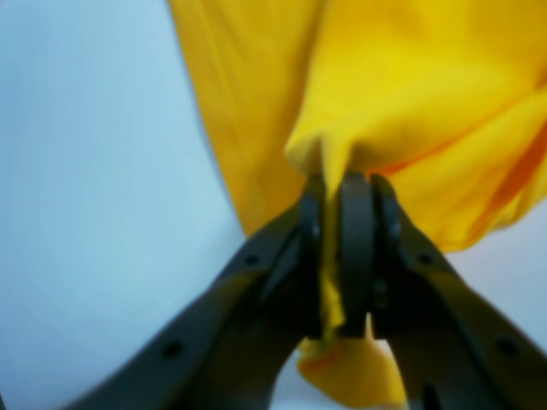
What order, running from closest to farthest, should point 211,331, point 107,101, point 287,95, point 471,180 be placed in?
point 211,331 → point 471,180 → point 287,95 → point 107,101

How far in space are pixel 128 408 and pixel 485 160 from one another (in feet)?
0.445

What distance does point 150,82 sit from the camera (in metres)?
0.267

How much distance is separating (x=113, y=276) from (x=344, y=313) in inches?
9.30

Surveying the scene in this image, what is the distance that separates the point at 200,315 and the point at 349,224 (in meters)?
0.041

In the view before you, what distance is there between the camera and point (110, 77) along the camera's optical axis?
288 mm

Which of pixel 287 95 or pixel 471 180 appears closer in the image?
pixel 471 180

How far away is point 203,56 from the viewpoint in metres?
0.238

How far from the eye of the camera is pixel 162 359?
0.209 feet

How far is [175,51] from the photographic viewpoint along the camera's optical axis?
0.834 feet

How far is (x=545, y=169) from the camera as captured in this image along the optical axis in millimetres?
132

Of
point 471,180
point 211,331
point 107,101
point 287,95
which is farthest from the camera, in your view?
point 107,101

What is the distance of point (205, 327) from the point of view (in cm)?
6.9

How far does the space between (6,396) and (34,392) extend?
3.8cm

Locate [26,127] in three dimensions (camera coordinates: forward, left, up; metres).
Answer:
(0.343, 0.190, 0.060)

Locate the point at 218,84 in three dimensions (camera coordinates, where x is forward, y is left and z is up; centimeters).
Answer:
(23.2, 3.0, 6.9)

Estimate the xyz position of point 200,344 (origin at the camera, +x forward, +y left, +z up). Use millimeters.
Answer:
(65, 12, -23)

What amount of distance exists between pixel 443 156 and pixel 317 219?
0.072 meters

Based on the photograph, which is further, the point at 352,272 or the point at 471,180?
the point at 471,180

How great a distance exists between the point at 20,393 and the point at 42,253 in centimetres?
12.5

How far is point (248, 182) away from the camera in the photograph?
8.87 inches

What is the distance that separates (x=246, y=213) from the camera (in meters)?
0.227

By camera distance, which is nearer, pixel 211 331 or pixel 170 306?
pixel 211 331
